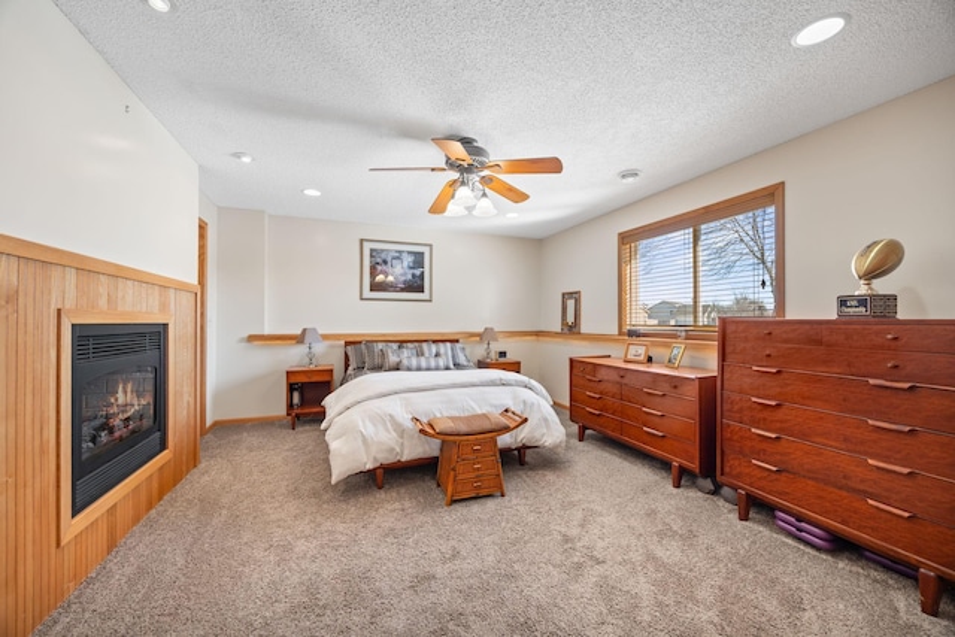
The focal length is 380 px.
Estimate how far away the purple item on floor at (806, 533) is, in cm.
208.0
